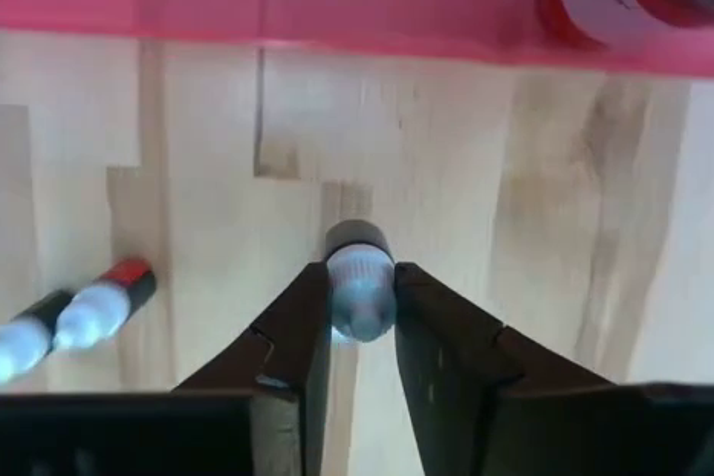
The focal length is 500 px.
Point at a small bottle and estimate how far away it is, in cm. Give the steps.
Location: (106, 302)
Edges: (88, 286), (119, 330)
Size in the image = √((119 - 88)² + (330 - 286)²) = 54 px
Physical size ≈ 1.8 cm
Distance = focal length · physical size / size in the image = 500 · 1.8 / 54 = 16.7 cm
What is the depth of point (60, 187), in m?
0.19
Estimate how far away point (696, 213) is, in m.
0.17
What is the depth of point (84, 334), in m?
0.16
